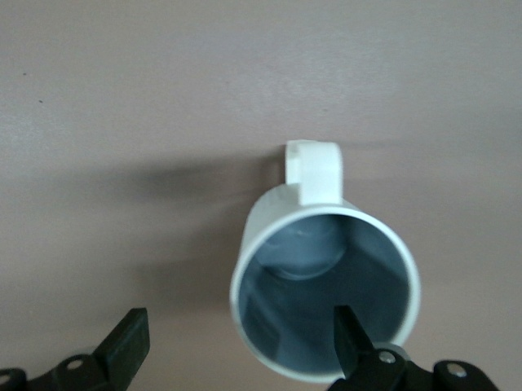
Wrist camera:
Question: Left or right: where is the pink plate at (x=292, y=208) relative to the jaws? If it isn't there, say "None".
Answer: None

